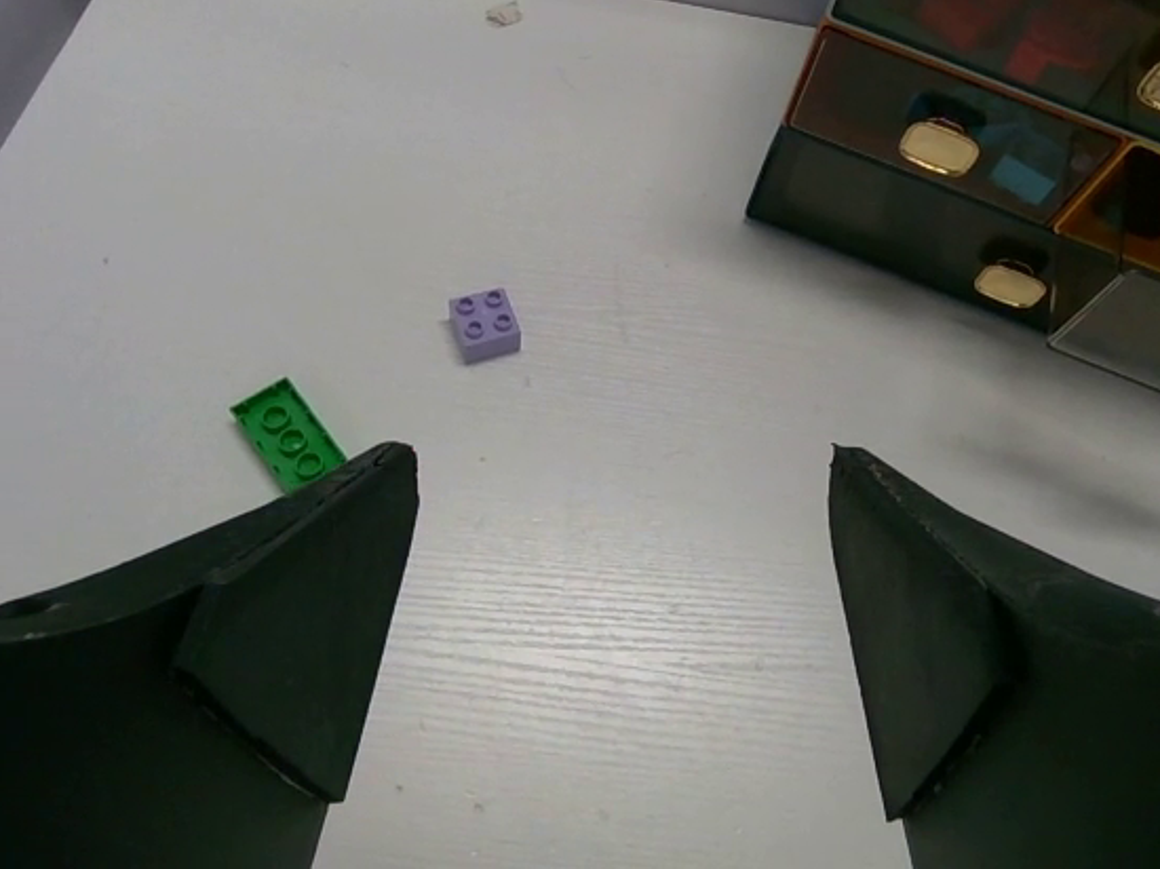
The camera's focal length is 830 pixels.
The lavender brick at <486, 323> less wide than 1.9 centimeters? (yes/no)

No

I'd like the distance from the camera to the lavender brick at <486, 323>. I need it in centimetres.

45.1 centimeters

